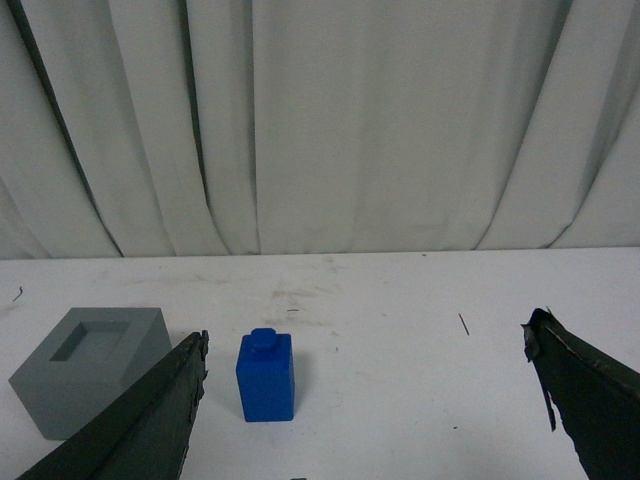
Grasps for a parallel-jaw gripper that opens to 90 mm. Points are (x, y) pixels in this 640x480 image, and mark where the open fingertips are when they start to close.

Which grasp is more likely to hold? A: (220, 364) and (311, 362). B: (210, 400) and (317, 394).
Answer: A

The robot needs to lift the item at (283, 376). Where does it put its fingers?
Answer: [[229, 363], [302, 362]]

